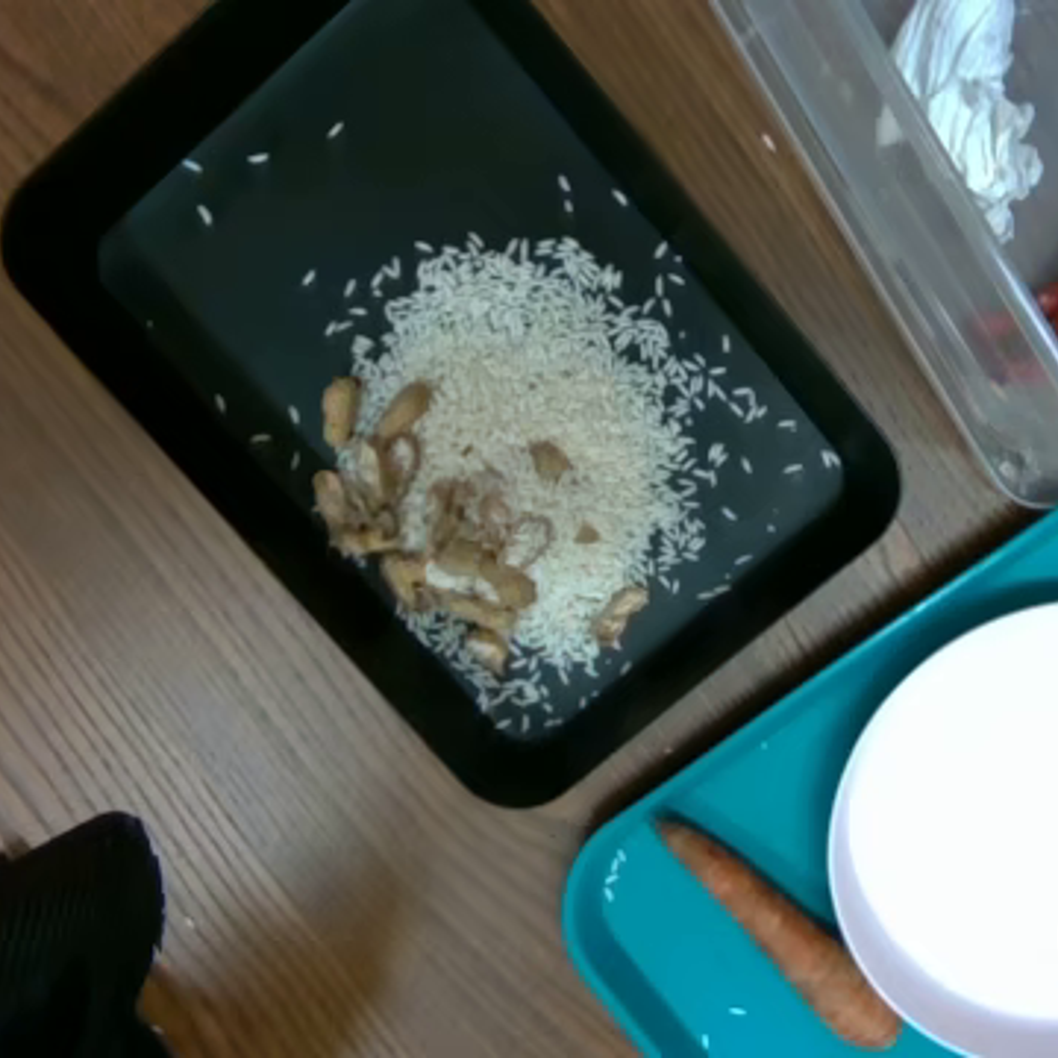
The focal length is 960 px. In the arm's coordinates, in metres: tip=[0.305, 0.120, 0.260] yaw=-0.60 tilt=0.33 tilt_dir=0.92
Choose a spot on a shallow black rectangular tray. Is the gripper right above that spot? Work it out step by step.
Shallow black rectangular tray: pixel (180, 101)
Spot straight below the gripper: (601, 535)
Error right in the picture ≈ -0.144 m
Error up in the picture ≈ 0.148 m
Picture right, in the arm's axes = (cos(yaw), sin(yaw)) = (cos(-0.60), sin(-0.60)) = (0.825, -0.565)
Picture up, in the arm's axes = (-sin(yaw), cos(yaw)) = (0.565, 0.825)
Move = error right × picture right + error up × picture up = -0.144 × (0.825, -0.565) + 0.148 × (0.565, 0.825) = (-0.035, 0.203) m
Goal = tip + move = (0.305, 0.120) + (-0.035, 0.203) = (0.270, 0.323) m
Distance to move = √((-0.035)² + 0.203²) = 0.206 m
Lined up (within 0.02 m)? 0.206 ≥ 0.02, so no
